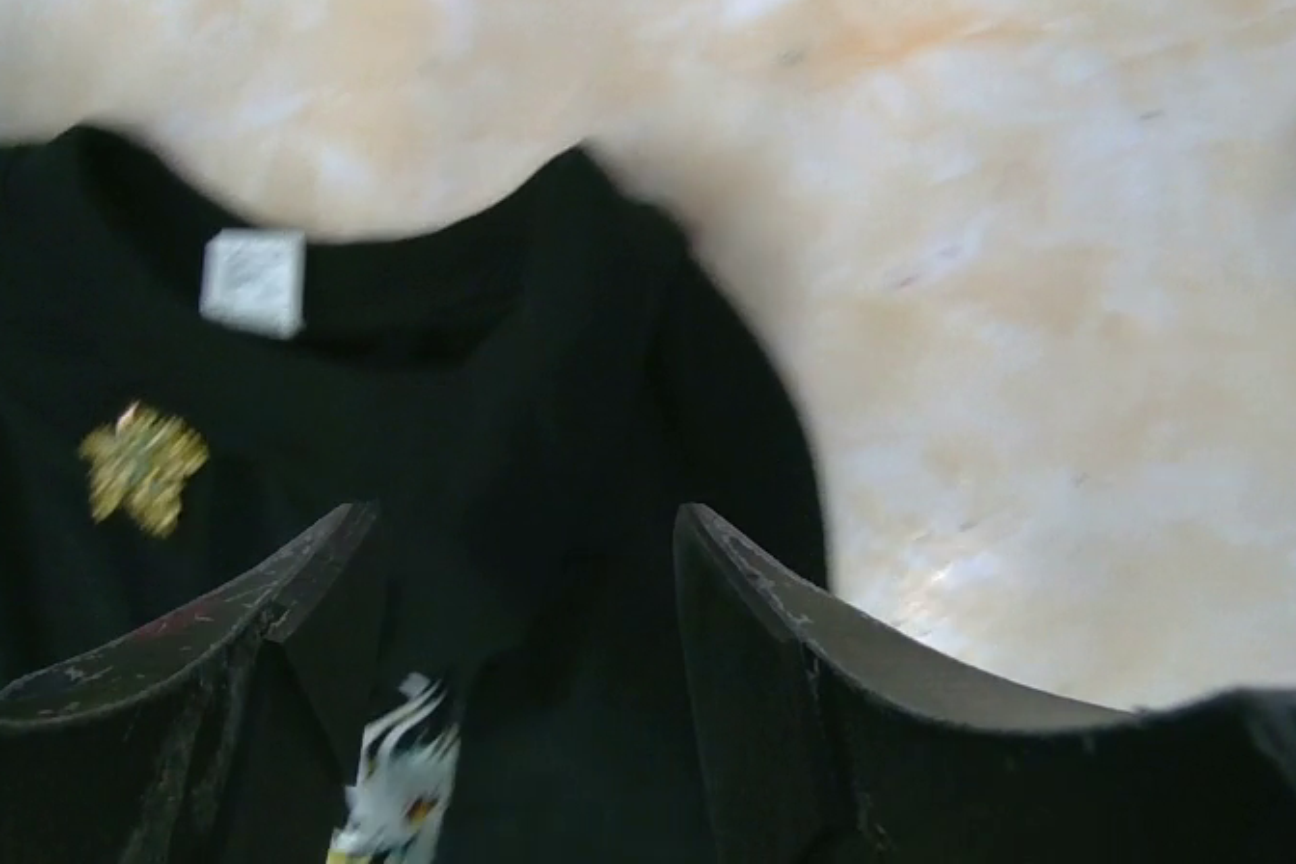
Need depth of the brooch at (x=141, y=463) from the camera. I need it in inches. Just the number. 10.5
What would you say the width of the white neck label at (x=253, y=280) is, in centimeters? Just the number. 3.0
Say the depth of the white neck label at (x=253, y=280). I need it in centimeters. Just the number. 24.0
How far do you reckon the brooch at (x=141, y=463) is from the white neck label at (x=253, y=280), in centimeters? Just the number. 7.6
